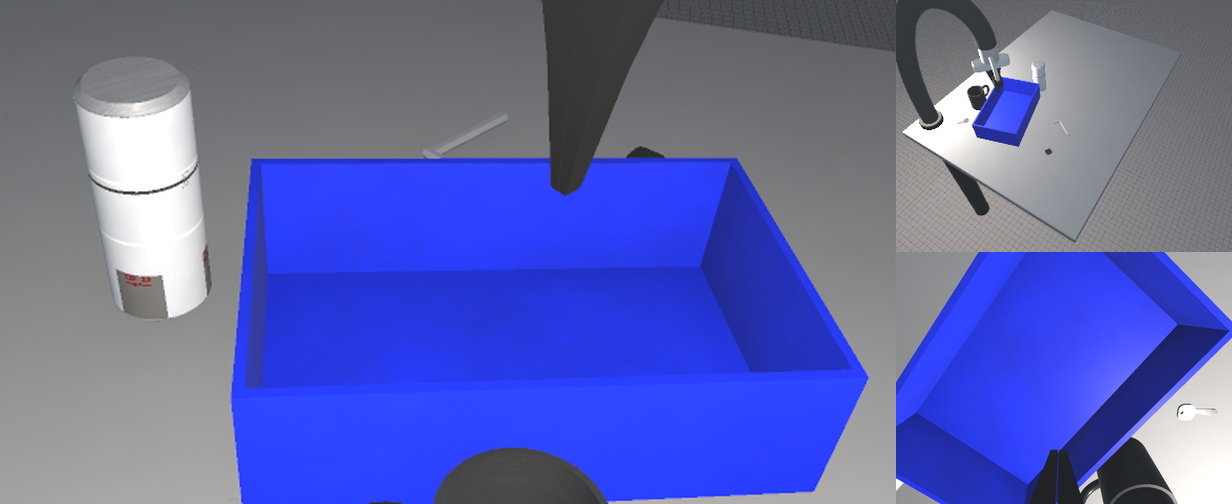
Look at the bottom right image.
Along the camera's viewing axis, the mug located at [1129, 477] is 20.8 centimeters out.
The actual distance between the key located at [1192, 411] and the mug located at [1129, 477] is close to 11.5 centimeters.
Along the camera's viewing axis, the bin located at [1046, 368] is 24.4 centimeters out.
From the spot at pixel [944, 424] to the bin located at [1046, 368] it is 13.8 centimeters.
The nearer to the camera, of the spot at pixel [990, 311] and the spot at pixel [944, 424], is the spot at pixel [990, 311].
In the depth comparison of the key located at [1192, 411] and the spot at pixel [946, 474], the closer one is the spot at pixel [946, 474].
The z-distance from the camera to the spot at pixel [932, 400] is 25.4 centimeters.
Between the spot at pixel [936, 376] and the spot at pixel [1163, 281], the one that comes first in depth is the spot at pixel [1163, 281].
